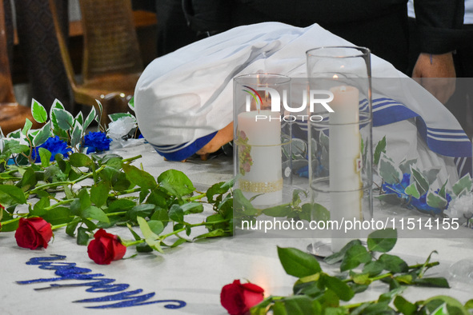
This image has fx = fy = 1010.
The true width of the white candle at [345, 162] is 0.06 m.
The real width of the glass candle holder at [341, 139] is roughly 0.12 m.
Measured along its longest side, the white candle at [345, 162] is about 0.31 m.
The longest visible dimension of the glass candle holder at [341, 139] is 0.39 m.
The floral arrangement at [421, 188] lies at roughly 2.24 m from the camera.
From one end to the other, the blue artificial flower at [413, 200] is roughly 0.15 m.
